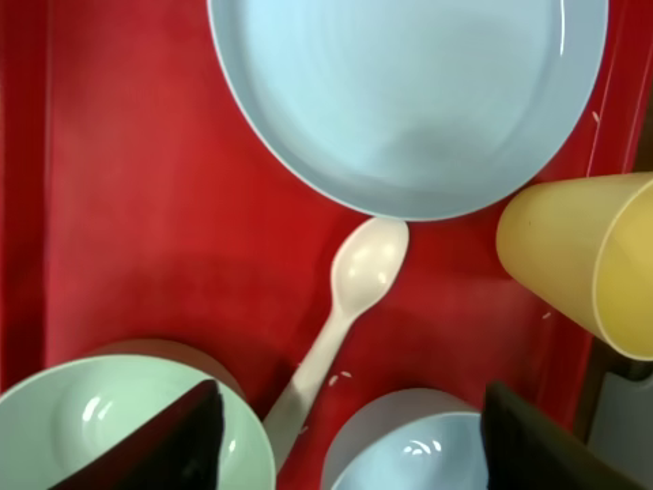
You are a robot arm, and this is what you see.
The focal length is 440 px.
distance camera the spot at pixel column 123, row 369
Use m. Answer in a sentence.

In this image, the depth of the spot at pixel column 123, row 369 is roughly 0.215 meters.

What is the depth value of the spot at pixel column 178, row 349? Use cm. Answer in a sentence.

Along the camera's viewing axis, the spot at pixel column 178, row 349 is 20.7 centimeters out.

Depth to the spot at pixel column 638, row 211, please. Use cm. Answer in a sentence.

The spot at pixel column 638, row 211 sits 20.0 centimeters from the camera.

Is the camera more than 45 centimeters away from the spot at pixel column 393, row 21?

no

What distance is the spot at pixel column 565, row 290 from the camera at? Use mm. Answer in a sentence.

The depth of the spot at pixel column 565, row 290 is 174 millimeters.

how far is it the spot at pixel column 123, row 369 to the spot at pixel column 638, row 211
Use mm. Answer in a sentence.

The estimated distance from the spot at pixel column 638, row 211 to the spot at pixel column 123, row 369 is 257 millimeters.

